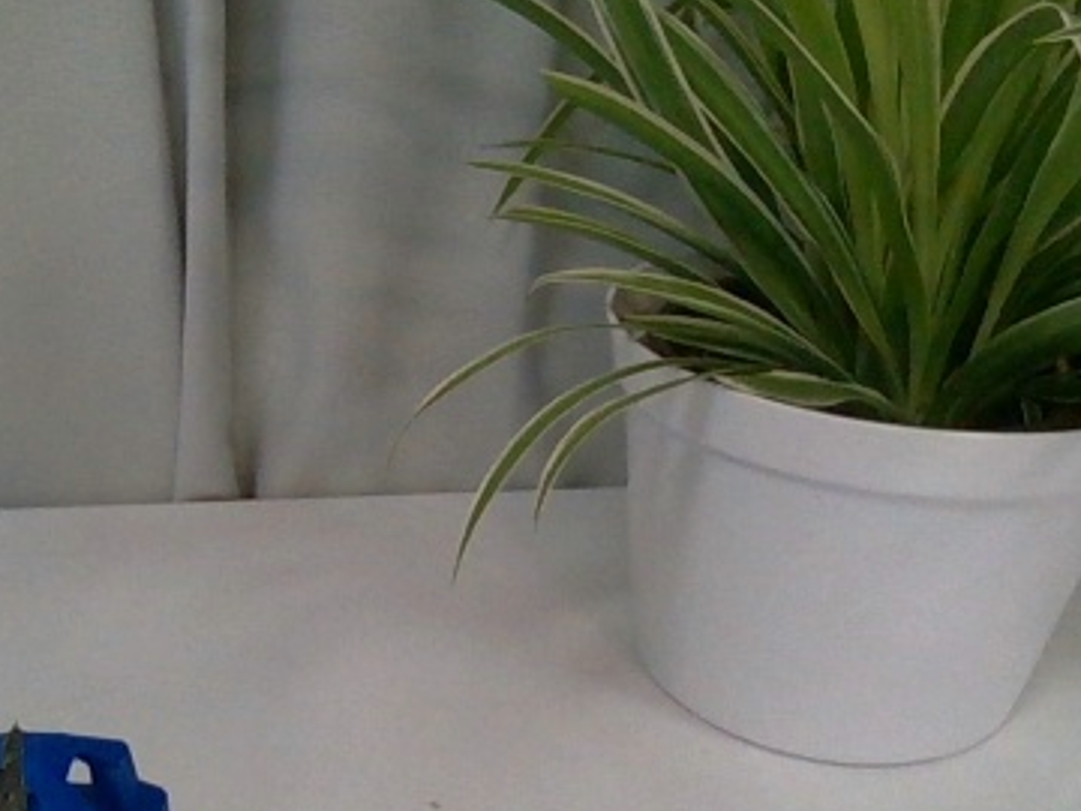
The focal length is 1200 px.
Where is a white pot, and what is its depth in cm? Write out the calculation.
Pixel: (863, 551)
Opposite edges: (633, 568), (1077, 583)
Size in the image = sqrt((1077 - 633)^2 + (583 - 568)^2) = 444 px
Actual size: about 14.1 cm
Depth = focal length * actual size / size in the image = 1200 * 14.1 / 444 = 38.1 cm
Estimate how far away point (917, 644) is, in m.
0.368
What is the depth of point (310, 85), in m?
0.473
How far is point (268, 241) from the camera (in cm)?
50.8
